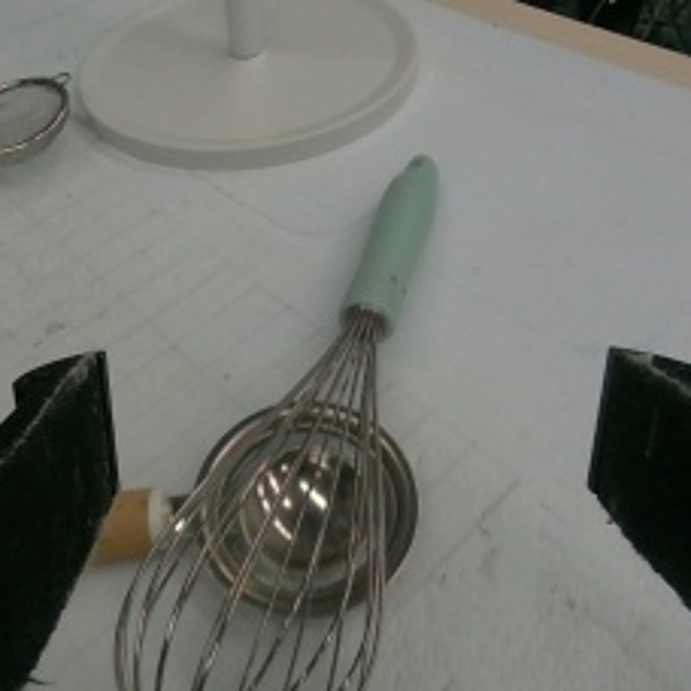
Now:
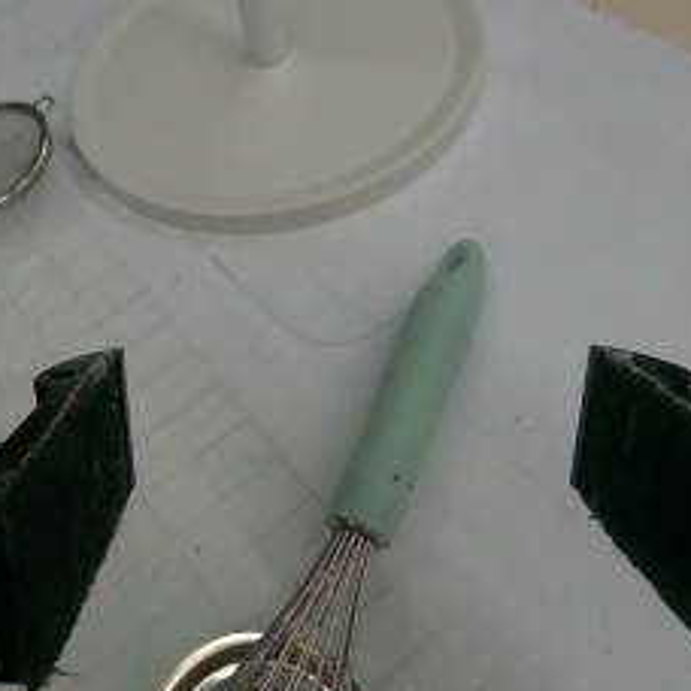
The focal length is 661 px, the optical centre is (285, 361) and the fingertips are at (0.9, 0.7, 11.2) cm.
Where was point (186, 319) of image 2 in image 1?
[196, 226]
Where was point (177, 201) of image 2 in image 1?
[181, 144]
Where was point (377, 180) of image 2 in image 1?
[345, 124]
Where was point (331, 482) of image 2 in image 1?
[336, 311]
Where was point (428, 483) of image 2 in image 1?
[413, 312]
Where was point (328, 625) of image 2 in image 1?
[351, 388]
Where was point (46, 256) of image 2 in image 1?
[65, 193]
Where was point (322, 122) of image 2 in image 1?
[296, 92]
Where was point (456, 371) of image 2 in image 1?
[426, 229]
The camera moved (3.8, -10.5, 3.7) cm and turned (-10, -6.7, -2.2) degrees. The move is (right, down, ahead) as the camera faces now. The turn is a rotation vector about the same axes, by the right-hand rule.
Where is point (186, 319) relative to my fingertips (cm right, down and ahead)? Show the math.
In image 1: (196, 226)
Lens distortion: small
With the camera's turn undone = (196, 226) rotated by (10, 6.7, 2.2) degrees = (279, 100)
Shift in y = 100 − 319 = -219 px
Pixels from centre = 100 − 361 = -261 px
Depth = (focal length × move down − pixels from centre × move ahead) ÷ shift = (661 × (-10.5) − (-261) × 3.7) ÷ (-219) = (-6940.5 − (-965.7)) ÷ (-219) = -5974.8 ÷ (-219) = 27.3 cm
Right of the camera = (x − centre x) × depth ÷ focal length = (186 − 285) × 27.3 ÷ 661 = -4.1 cm
Down from the camera = (y − centre y) × depth ÷ focal length = (319 − 361) × 27.3 ÷ 661 = -1.7 cm
Offset = (right, down, depth) − fingertips = (-4.1, -1.7, 27.3) − (0.9, 0.7, 11.2) = (-5.0, -2.4, 16.1) cm
Between the fingers? no
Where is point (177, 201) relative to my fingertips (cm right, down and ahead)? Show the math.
In image 1: (181, 144)
Lens distortion: small
With the camera's turn undone = (181, 144) rotated by (10, 6.7, 2.2) degrees = (266, 8)
Shift in y = 8 − 201 = -193 px
Pixels from centre = 8 − 361 = -353 px
Depth = (focal length × move down − pixels from centre × move ahead) ÷ shift = (661 × (-10.5) − (-353) × 3.7) ÷ (-193) = (-6940.5 − (-1306.1)) ÷ (-193) = -5634.4 ÷ (-193) = 29.2 cm
Right of the camera = (x − centre x) × depth ÷ focal length = (177 − 285) × 29.2 ÷ 661 = -4.8 cm
Down from the camera = (y − centre y) × depth ÷ focal length = (201 − 361) × 29.2 ÷ 661 = -7.1 cm
Offset = (right, down, depth) − fingertips = (-4.8, -7.1, 29.2) − (0.9, 0.7, 11.2) = (-5.7, -7.8, 18.0) cm
Between the fingers? no
